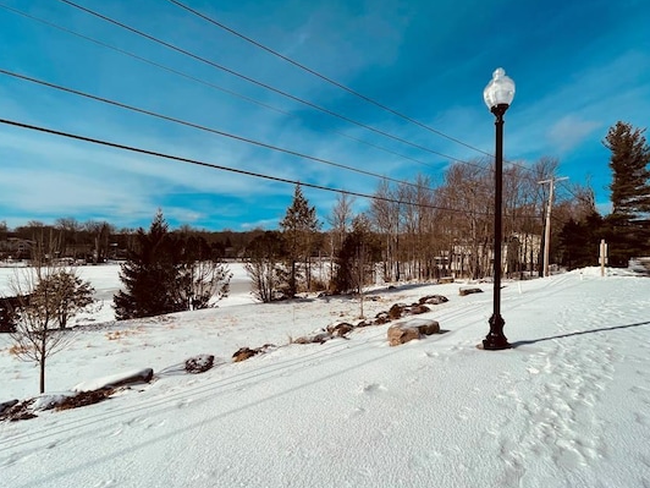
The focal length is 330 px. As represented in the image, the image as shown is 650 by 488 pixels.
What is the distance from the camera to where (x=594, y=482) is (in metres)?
2.05

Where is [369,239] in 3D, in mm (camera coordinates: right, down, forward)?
(3124, -291, 23333)

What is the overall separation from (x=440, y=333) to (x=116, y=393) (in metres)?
5.65

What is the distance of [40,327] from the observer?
298 inches

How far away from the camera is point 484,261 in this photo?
99.5 ft

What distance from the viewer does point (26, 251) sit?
9.13 meters

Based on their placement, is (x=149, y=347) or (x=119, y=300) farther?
(x=119, y=300)

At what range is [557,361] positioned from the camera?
4.23 m

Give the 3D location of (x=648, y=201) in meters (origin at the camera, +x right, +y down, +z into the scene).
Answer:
(21.20, -2.75, 22.09)

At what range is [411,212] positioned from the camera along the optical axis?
33.7 meters

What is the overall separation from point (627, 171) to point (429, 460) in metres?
28.9

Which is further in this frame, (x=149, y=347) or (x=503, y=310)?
(x=149, y=347)

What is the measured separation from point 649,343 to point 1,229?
335 feet

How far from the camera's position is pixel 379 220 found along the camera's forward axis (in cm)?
3426

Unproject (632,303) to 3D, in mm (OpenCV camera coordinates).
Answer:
(7819, 1545, 8492)

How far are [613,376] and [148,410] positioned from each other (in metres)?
5.24

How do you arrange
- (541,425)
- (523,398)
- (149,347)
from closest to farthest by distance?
1. (541,425)
2. (523,398)
3. (149,347)

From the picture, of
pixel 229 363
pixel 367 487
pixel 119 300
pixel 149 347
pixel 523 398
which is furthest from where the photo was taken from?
pixel 119 300

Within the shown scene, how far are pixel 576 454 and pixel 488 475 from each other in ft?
2.43

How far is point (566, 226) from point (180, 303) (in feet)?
107

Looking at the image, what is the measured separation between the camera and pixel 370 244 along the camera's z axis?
23.3 m

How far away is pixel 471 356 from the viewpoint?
4.47 meters

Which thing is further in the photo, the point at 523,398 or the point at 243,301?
the point at 243,301
